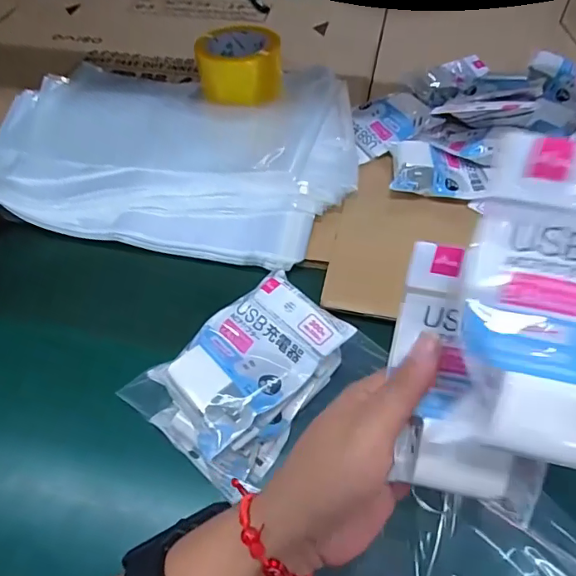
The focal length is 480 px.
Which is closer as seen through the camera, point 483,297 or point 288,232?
point 483,297

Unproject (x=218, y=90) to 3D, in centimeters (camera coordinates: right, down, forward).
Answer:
(-8.8, -25.2, 60.9)

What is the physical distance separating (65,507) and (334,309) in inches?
40.60

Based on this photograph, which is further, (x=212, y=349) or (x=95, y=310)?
(x=95, y=310)

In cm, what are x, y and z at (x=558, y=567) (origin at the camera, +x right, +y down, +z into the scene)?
(18.5, 19.1, 32.6)

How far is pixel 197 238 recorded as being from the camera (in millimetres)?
472

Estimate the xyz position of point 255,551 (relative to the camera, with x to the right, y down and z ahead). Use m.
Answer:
(-0.015, 0.123, 0.222)

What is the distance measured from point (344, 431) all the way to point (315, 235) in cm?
27.7

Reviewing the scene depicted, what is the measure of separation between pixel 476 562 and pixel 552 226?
254 millimetres

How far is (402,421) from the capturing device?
23.2cm

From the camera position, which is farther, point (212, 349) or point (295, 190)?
point (295, 190)

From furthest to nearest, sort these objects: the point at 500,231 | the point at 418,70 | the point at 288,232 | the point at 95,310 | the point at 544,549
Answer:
the point at 95,310 → the point at 418,70 → the point at 288,232 → the point at 544,549 → the point at 500,231

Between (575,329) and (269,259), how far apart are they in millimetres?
311

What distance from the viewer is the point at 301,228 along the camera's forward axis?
0.475 metres

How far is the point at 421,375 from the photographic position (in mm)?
234

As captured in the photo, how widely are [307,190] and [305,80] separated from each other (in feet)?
0.740

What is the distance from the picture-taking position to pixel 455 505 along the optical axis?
33.6 centimetres

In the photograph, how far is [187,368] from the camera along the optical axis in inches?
14.07

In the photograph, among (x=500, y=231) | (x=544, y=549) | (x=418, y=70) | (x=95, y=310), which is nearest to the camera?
(x=500, y=231)

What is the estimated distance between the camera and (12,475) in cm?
108.0

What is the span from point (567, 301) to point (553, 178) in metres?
0.048

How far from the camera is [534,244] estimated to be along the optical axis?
18.7 cm

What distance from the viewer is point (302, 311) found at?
375 millimetres
